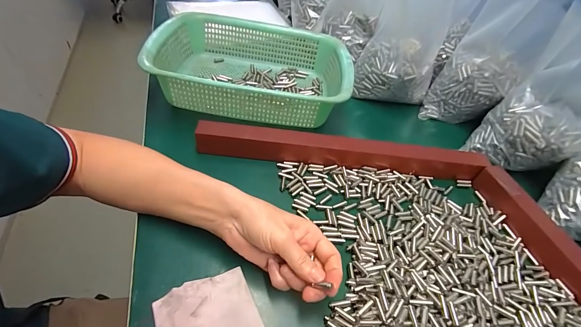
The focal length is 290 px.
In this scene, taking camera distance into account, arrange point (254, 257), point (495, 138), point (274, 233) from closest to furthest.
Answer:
point (274, 233)
point (254, 257)
point (495, 138)

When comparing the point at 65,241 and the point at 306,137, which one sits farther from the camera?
the point at 65,241

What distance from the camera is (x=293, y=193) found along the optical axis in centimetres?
37.1

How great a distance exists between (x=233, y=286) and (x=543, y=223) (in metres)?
0.366

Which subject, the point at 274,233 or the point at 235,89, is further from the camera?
the point at 235,89

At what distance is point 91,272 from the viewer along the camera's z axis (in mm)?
480

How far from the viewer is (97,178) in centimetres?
30.7

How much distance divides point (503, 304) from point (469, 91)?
316 millimetres

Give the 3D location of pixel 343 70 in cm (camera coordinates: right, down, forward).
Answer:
(8.3, -14.4, 45.4)

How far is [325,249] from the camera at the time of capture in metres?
0.278

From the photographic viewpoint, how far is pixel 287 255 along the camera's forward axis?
0.254m

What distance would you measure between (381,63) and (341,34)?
104 millimetres

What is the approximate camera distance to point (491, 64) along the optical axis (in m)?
0.453

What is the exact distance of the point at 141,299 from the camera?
0.269 metres

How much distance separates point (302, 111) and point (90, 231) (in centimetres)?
41.7

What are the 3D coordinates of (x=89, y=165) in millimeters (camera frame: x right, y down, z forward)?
(-211, 2, 306)

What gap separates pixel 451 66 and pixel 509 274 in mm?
332

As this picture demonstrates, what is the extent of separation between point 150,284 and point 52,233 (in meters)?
0.307

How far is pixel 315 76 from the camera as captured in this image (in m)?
0.553

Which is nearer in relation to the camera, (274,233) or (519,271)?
(274,233)

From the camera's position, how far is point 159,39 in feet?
1.396

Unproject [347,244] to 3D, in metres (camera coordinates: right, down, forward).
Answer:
(0.065, 0.092, 0.331)

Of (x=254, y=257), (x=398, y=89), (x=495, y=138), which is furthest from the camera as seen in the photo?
(x=398, y=89)
